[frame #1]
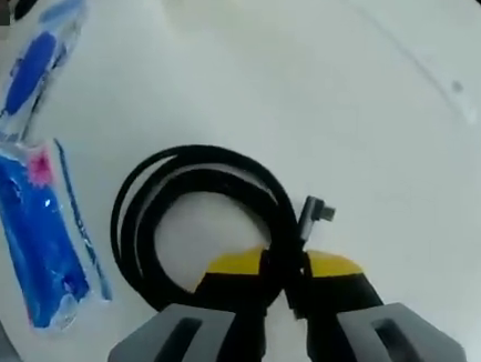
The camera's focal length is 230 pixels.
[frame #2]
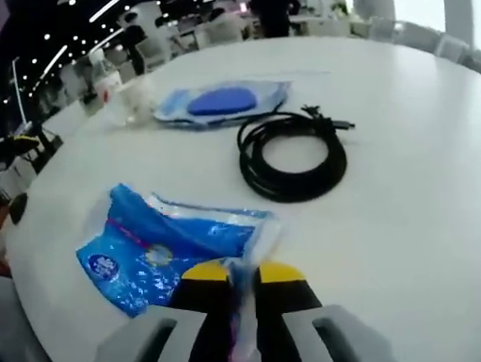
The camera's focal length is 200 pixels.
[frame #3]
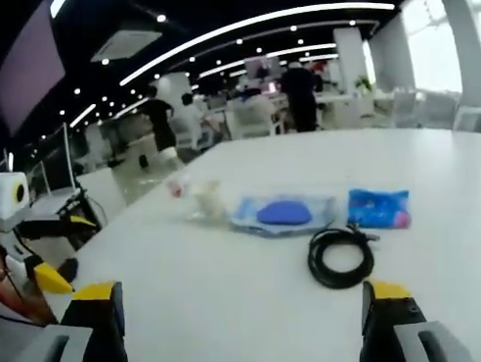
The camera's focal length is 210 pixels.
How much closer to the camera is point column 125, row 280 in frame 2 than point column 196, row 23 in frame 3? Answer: 305.0 cm
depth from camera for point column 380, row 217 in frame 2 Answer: 12.3 cm
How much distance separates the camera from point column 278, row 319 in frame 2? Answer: 5.7 cm
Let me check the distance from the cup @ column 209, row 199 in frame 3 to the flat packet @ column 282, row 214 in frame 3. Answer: 15.3 cm
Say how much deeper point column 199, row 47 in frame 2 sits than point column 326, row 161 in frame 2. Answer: 276.2 cm
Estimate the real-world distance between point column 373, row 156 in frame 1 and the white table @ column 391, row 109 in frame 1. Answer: 5.0 cm
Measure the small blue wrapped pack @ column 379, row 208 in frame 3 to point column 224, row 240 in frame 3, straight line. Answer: 30.6 cm
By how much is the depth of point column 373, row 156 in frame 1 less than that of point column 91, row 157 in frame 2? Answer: 15.6 cm
